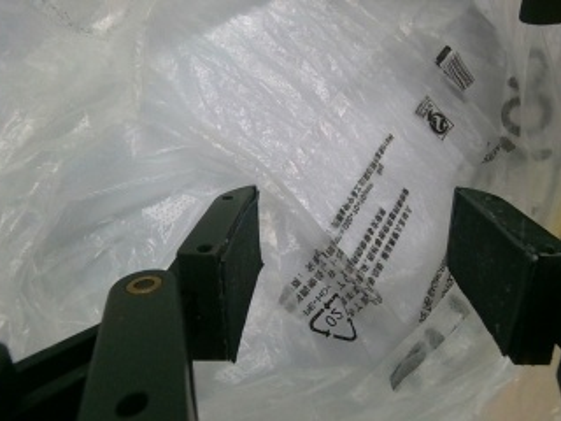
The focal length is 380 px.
**How far does pixel (442, 39) lie from the point of view of this shot? Answer in inches. Roughly is fine.**
8in.

**What's the camera's distance to pixel (404, 232)? Answer in inches. Roughly is fine.**
6in.

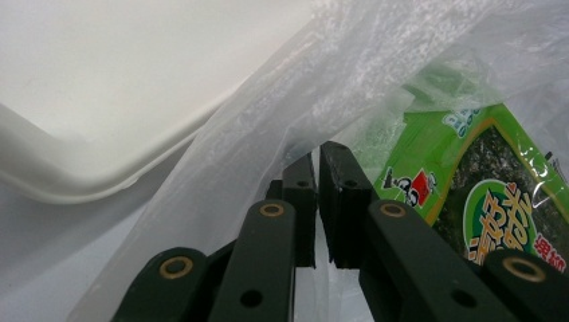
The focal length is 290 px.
**How far does pixel (511, 192) lie from the point of view of this shot? Answer in inches. Roughly is fine.**
6in.

**What's the camera's distance to pixel (418, 302)? Answer in inches. Roughly is fine.**
2in.

